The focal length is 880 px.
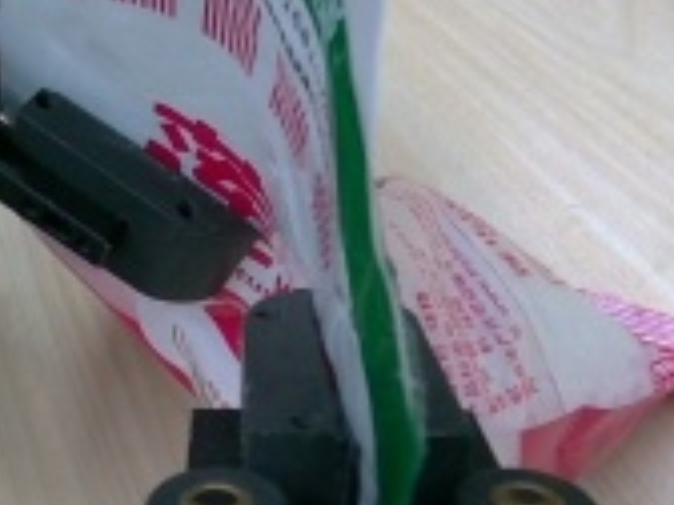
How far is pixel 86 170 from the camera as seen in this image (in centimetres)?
13.3

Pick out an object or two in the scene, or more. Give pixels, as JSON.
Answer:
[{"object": "packet", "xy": [282, 70]}]

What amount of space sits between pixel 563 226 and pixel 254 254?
0.121m

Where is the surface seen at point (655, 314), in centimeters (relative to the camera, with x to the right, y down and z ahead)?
(7.2, 1.5, 20.7)

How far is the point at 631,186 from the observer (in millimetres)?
242

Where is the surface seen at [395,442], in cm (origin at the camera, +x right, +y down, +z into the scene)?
(0.5, 1.7, 7.6)

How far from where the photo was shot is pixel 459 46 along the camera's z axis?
281 mm

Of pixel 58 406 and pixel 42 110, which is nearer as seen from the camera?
pixel 42 110

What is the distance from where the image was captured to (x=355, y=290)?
3.15 inches

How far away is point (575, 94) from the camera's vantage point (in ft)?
0.864

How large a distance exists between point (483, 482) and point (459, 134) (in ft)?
0.641

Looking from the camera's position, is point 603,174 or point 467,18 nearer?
point 603,174

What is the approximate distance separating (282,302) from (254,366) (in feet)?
0.068

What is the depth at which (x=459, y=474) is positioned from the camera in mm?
77

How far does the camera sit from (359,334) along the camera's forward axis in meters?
0.080

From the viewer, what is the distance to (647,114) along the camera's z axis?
0.836 ft

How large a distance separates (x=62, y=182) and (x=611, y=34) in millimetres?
194

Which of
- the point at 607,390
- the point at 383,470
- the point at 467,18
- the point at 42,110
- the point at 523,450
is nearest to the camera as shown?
the point at 383,470
